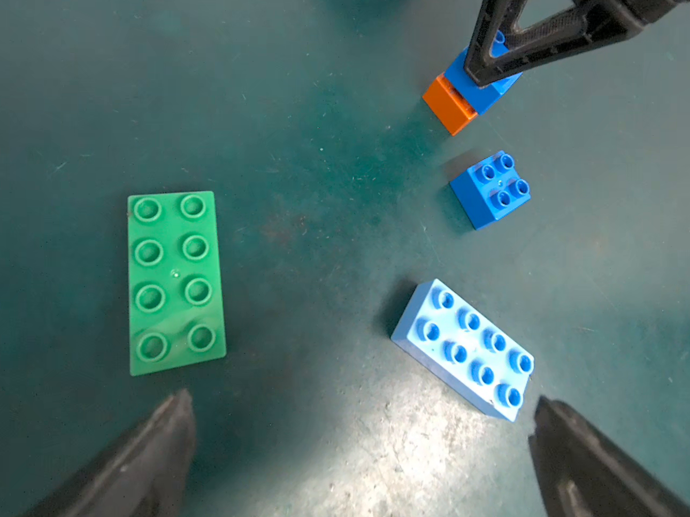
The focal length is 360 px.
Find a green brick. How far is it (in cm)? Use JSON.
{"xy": [175, 282], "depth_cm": 13.9}
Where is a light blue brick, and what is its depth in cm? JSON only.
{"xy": [464, 347], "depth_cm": 16.3}
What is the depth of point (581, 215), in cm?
24.1
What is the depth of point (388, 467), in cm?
15.6
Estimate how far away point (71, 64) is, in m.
0.16
